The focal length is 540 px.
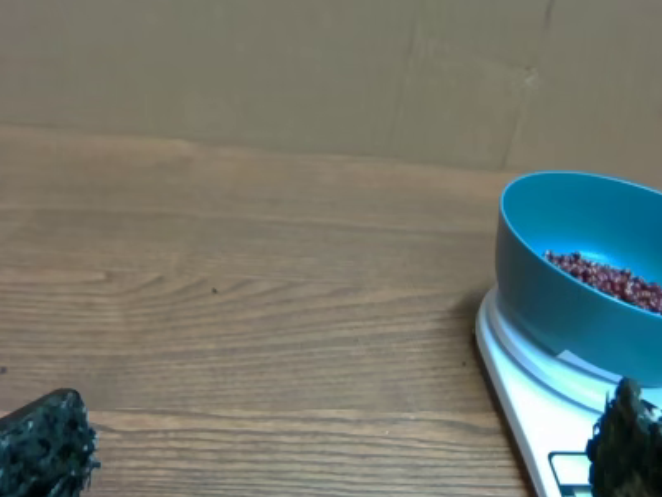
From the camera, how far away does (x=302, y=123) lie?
0.598 m

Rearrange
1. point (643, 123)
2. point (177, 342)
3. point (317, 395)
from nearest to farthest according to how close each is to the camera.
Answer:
1. point (317, 395)
2. point (177, 342)
3. point (643, 123)

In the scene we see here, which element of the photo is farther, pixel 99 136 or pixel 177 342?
pixel 99 136

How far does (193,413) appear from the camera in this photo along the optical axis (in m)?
0.293

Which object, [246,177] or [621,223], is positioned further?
[246,177]

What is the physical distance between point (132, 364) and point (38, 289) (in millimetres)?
97

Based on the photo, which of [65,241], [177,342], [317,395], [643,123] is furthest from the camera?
[643,123]

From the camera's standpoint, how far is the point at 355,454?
11.13 inches

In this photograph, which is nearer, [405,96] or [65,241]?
[65,241]

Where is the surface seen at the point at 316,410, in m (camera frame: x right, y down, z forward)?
(-0.008, 0.091, 0.304)

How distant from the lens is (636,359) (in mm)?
268

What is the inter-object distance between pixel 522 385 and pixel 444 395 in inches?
1.81

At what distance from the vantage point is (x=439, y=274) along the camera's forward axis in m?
0.433

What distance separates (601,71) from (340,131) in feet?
1.012

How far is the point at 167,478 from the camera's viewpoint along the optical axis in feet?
0.854

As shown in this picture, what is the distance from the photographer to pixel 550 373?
0.298 m

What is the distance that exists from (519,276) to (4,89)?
0.539m

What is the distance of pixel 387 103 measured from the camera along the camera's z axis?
0.594 m

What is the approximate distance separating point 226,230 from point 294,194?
0.307ft

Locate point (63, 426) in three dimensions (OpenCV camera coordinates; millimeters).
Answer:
(-44, 29, 90)

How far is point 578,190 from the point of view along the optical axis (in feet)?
1.245

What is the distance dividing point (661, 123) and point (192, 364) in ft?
2.045

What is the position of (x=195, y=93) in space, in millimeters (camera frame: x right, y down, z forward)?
(-143, -165, 571)
